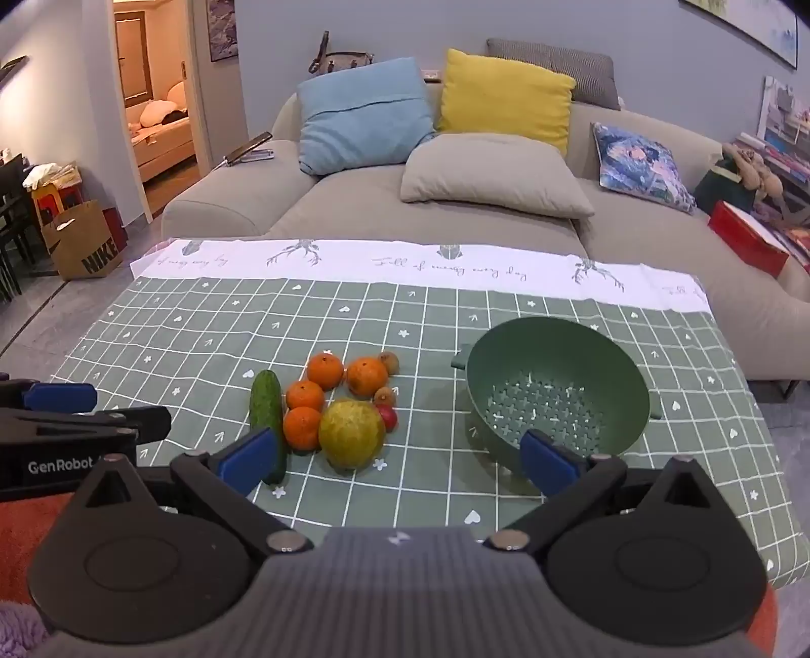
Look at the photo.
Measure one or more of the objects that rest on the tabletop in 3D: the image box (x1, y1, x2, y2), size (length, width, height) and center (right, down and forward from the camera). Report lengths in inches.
yellow round fruit: [318, 400, 385, 469], [2.3, 1.9, 2.4], [-1.9, 4.4, 13.9] in

